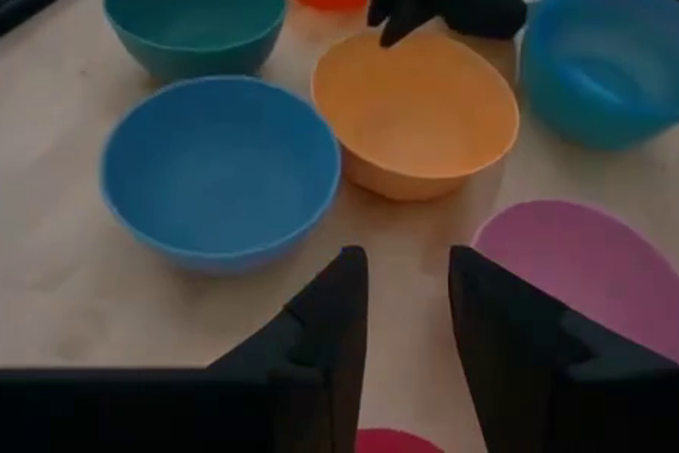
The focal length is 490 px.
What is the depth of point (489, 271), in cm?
9.2
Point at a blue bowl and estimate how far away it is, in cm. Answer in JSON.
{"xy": [221, 157], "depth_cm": 37.2}
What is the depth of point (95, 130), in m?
0.41
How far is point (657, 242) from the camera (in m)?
0.43
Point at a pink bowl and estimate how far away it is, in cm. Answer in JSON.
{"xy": [560, 242], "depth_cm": 35.0}
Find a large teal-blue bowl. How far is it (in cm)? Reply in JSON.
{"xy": [193, 0], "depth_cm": 47.0}
